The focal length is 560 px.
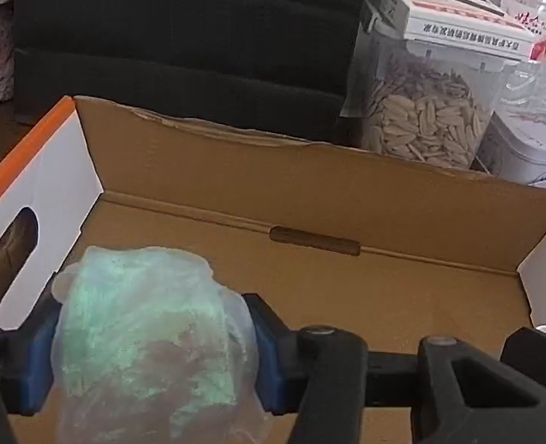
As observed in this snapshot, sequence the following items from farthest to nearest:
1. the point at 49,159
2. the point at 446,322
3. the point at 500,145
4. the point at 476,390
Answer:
the point at 500,145 > the point at 446,322 > the point at 49,159 > the point at 476,390

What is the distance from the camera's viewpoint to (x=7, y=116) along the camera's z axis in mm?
419

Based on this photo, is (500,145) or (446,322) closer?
(446,322)

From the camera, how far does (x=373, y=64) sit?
0.40 metres

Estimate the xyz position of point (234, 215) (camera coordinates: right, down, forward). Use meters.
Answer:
(-0.024, -0.004, 0.353)

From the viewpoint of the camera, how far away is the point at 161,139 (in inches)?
12.70

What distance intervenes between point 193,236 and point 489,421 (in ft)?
0.92

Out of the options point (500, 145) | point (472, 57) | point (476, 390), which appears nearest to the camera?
point (476, 390)

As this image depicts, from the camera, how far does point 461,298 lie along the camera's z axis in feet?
1.11

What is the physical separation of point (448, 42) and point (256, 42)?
13.6 cm

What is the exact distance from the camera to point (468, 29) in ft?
1.08

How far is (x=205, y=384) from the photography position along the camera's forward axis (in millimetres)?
116

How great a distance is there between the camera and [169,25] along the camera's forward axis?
0.38m

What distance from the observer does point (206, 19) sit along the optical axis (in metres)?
0.37

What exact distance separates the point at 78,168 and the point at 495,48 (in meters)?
0.28

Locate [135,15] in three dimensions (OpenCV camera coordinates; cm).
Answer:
(-9.6, -14.9, 37.3)

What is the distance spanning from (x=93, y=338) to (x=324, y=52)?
316 mm

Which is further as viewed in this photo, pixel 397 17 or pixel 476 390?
pixel 397 17

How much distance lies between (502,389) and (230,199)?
268 millimetres

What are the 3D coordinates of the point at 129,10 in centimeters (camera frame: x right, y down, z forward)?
(-10.0, -15.2, 37.1)

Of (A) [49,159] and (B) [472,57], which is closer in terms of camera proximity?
(A) [49,159]

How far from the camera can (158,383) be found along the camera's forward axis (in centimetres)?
11.5

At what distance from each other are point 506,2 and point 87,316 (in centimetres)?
44.6
